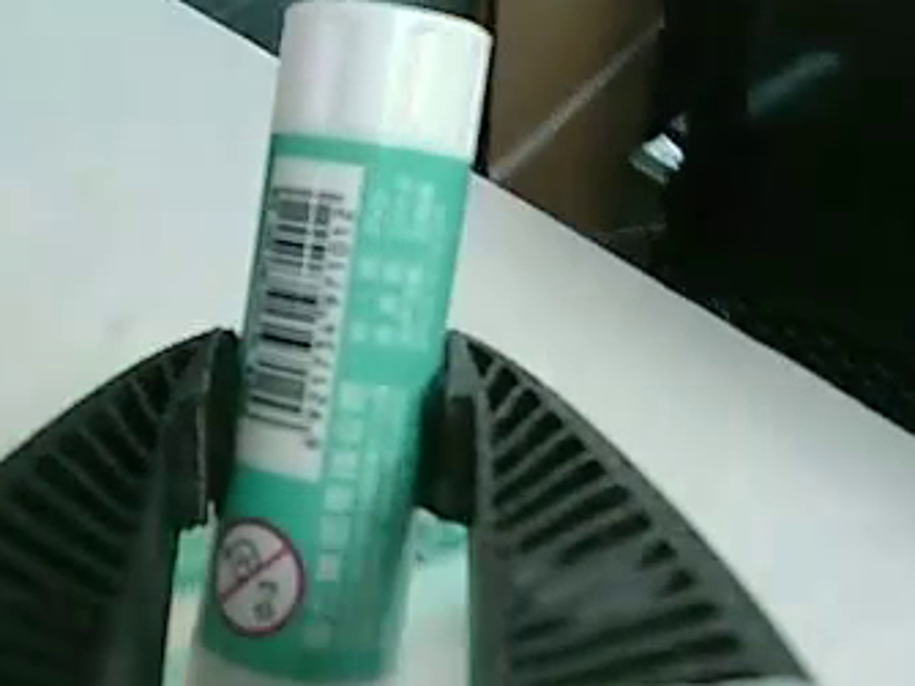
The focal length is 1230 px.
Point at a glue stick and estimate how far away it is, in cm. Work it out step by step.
Position in the image: (381, 83)
Edge pixels: (241, 407), (420, 433)
Apparent size = √((420 - 241)² + (433 - 407)²) = 181 px
Physical size ≈ 1.9 cm
Depth = focal length × physical size / apparent size = 1230 × 1.9 / 181 = 12.9 cm
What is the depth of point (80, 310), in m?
0.53
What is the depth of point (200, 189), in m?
0.61
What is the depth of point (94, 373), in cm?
50.8
